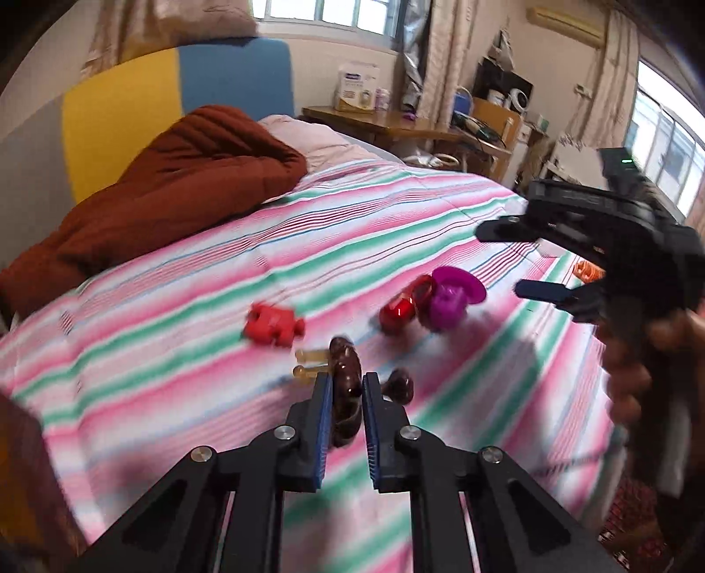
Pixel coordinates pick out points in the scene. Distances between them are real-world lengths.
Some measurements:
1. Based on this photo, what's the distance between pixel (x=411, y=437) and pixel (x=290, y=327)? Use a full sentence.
The distance separating pixel (x=411, y=437) and pixel (x=290, y=327) is roughly 14 centimetres.
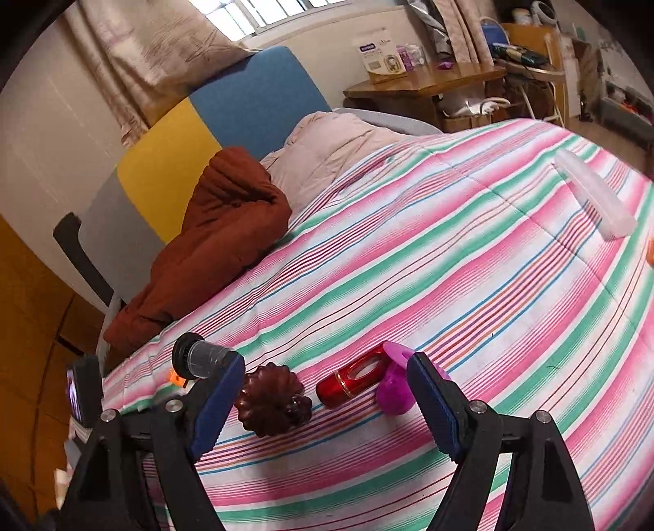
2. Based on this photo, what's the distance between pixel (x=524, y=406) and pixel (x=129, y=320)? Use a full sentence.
The distance separating pixel (x=524, y=406) and pixel (x=129, y=320) is roughly 58 centimetres.
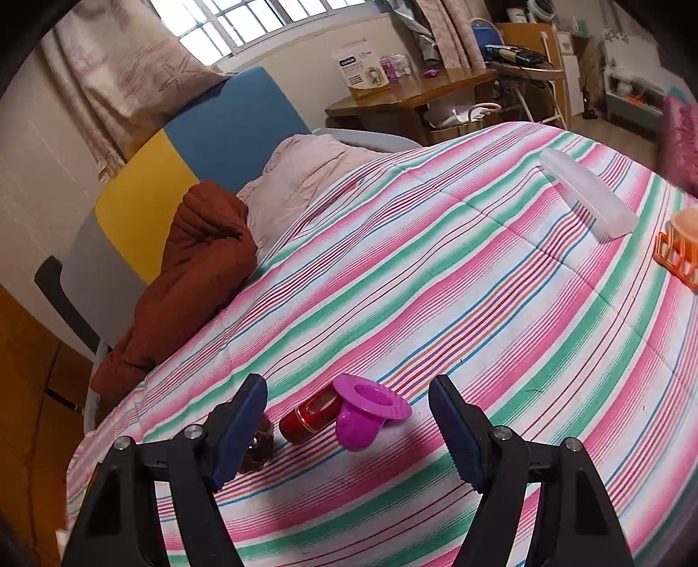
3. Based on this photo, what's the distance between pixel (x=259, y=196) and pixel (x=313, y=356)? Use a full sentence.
The distance separating pixel (x=259, y=196) and pixel (x=313, y=356) is roughly 46 centimetres.
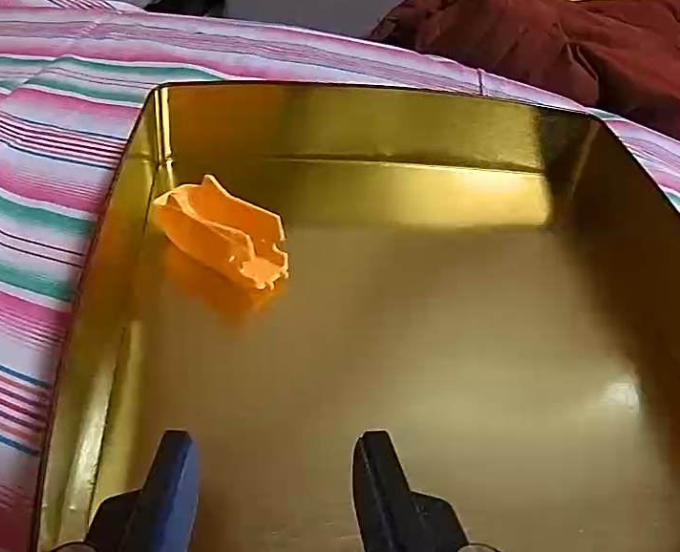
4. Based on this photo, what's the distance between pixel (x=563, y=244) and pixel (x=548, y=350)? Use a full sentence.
The distance separating pixel (x=563, y=244) and pixel (x=548, y=350) is roughly 9 centimetres.
